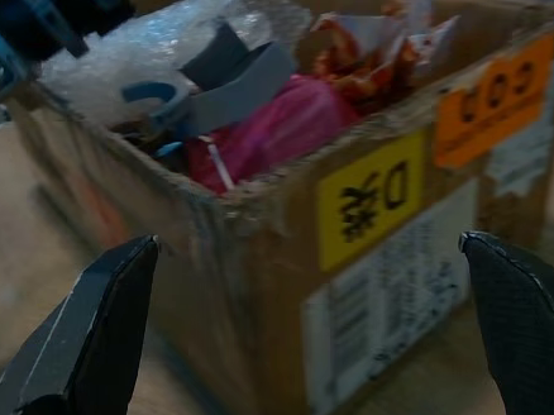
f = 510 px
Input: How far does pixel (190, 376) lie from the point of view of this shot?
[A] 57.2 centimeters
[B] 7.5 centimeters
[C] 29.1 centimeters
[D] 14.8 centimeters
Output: C
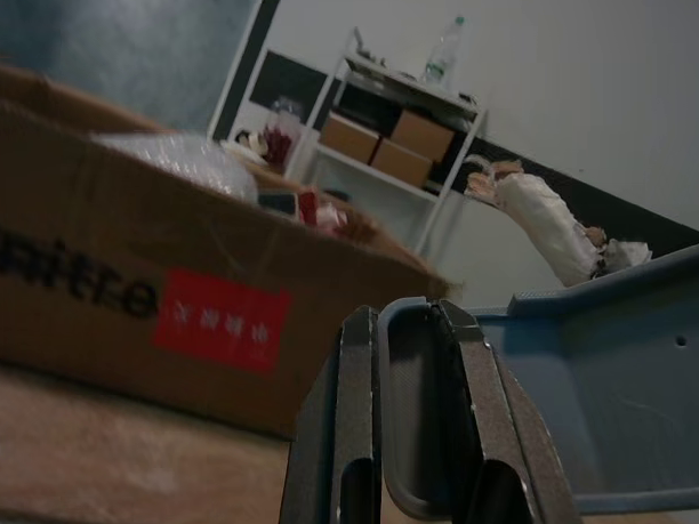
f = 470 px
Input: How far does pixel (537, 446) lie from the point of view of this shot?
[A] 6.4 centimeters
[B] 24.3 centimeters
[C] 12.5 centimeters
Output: A
